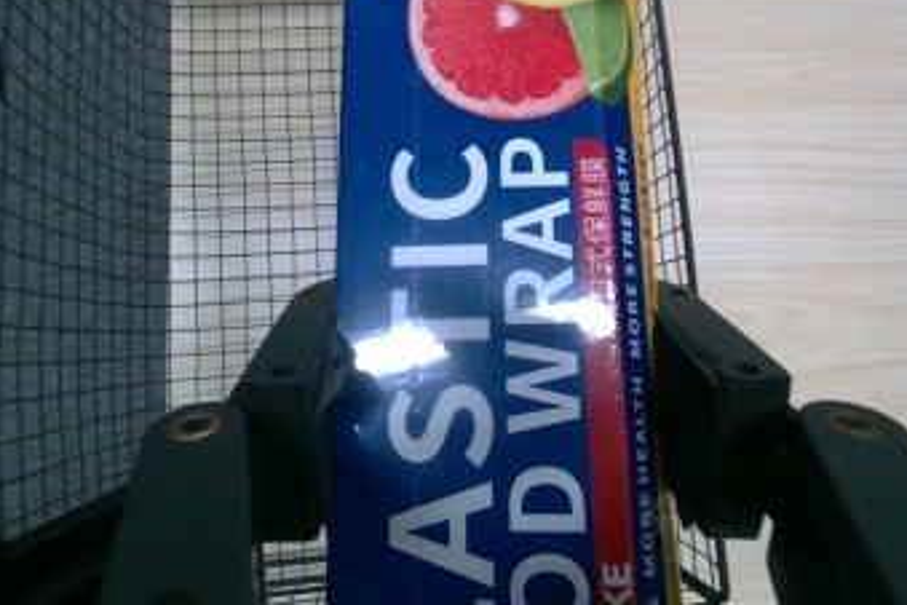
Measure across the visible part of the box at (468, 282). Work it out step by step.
Real span ≈ 4.5 cm
Endpoints: (338, 284), (651, 281)
Span in pixels = sqrt((651 - 338)^2 + (284 - 281)^2) = 313 px
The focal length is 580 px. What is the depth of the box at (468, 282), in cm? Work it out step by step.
Depth = focal length * real span / span in pixels = 580 * 4.5 / 313 = 8.3 cm
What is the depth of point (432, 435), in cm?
8.0
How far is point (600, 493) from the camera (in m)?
0.08
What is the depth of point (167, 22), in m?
0.36
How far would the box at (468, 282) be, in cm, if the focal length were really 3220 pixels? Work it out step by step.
Depth = focal length * real span / span in pixels = 3220 * 4.5 / 313 = 46.3 cm
